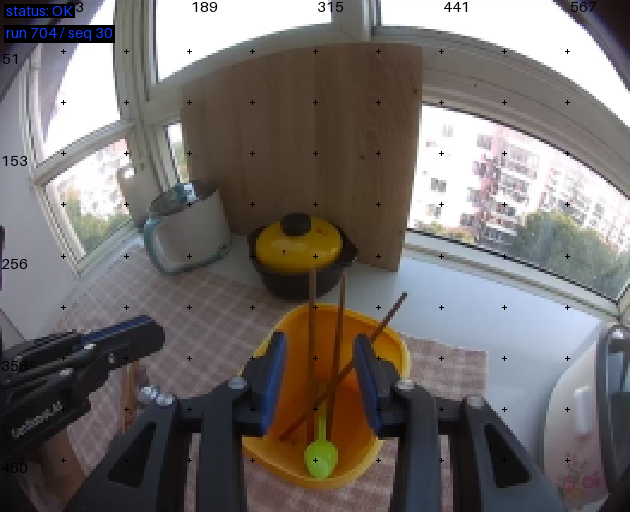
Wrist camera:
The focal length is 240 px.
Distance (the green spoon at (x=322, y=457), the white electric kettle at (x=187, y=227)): 44.9 cm
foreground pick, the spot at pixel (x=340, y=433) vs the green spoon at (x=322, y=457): The green spoon at (x=322, y=457)
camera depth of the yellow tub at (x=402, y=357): 17.7 cm
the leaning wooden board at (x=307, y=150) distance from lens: 39.1 cm
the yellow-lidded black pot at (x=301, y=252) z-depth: 36.0 cm
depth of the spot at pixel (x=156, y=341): 11.4 cm
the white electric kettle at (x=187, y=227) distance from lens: 42.7 cm
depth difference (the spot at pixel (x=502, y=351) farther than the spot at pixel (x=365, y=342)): 19.2 cm
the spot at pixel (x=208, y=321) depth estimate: 38.1 cm
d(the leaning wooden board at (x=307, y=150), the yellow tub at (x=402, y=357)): 36.7 cm
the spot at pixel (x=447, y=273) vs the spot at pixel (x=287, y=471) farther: The spot at pixel (x=447, y=273)
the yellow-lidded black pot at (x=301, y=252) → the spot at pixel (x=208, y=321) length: 20.0 cm
